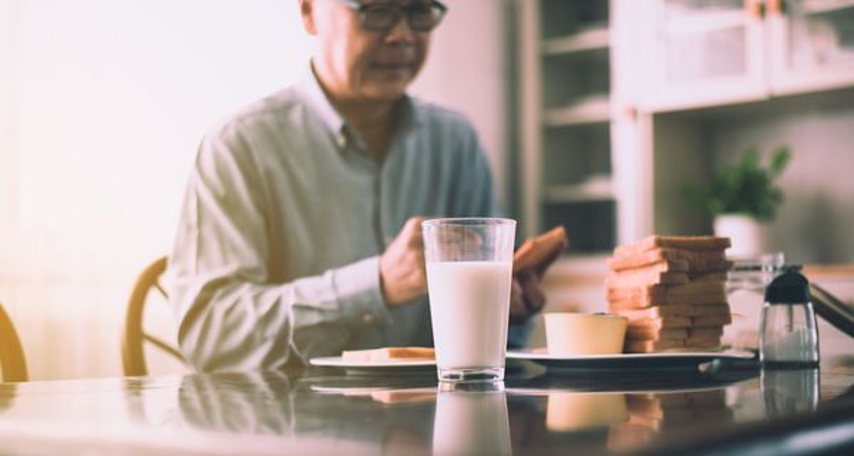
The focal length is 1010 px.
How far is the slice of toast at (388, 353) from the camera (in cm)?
107.0
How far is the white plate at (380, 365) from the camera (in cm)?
103.4
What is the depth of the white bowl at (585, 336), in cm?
105.9
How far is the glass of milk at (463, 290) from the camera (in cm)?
88.7
